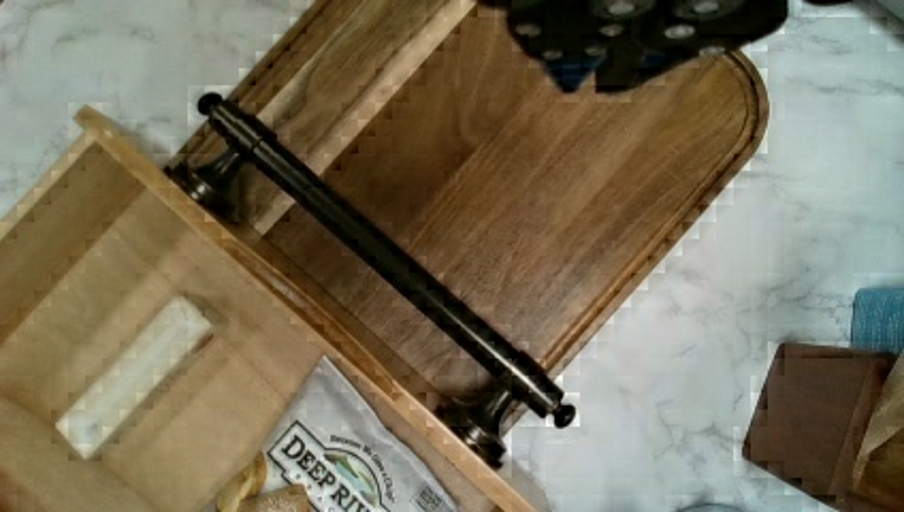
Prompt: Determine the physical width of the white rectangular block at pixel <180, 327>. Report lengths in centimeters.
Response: ~3.1 centimeters

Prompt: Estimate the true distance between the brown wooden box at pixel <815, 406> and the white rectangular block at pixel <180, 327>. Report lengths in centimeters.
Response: ~39.8 centimeters

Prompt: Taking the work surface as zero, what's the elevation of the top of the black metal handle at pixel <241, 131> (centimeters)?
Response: ~8.8 centimeters

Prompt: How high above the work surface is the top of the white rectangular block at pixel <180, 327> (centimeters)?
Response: ~6.6 centimeters

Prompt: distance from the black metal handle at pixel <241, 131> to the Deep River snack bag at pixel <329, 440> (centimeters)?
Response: ~20.2 centimeters

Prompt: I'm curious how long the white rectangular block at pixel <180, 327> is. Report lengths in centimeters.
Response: ~11.5 centimeters

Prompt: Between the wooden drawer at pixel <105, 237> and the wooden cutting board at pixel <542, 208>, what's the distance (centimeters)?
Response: ~31.0 centimeters

